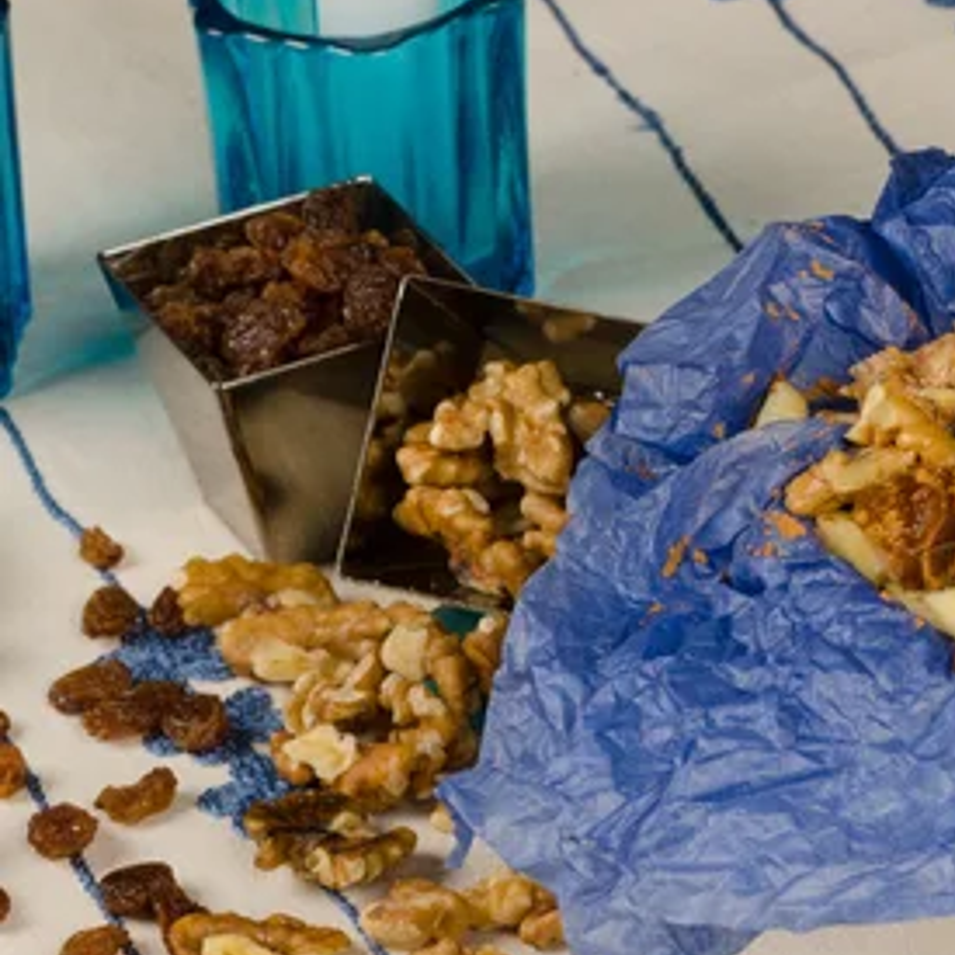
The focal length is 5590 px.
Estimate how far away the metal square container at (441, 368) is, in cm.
102.0
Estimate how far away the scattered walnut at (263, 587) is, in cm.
102.0
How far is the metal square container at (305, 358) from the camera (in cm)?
102.6
